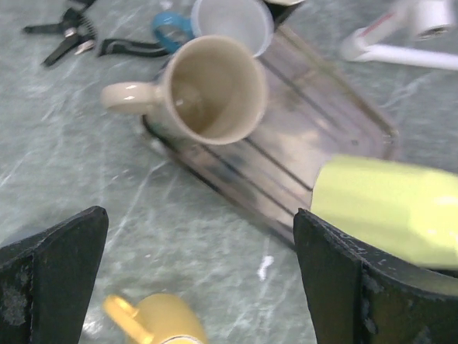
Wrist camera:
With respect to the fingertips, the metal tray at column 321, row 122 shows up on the right side of the frame.
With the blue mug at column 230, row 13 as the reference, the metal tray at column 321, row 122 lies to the right in the picture.
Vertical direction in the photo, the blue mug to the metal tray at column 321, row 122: down.
